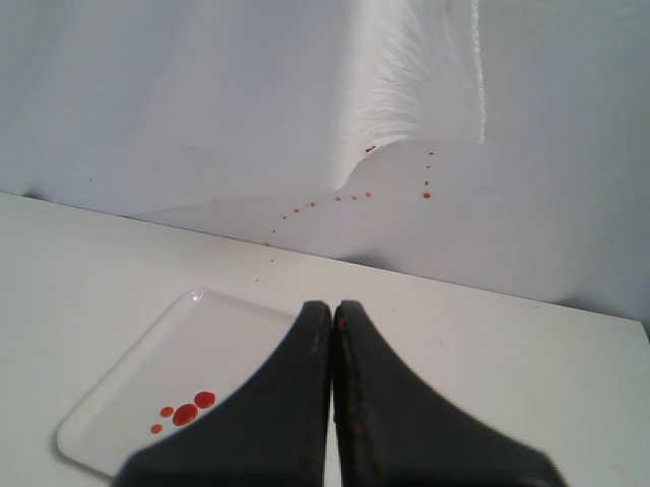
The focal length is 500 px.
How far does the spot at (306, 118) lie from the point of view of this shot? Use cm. 62 centimetres
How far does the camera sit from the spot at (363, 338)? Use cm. 10 centimetres
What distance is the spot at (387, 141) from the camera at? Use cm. 63 centimetres
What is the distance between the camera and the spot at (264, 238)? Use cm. 81 centimetres
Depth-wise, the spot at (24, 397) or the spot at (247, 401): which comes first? the spot at (247, 401)
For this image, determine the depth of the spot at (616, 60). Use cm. 55 centimetres
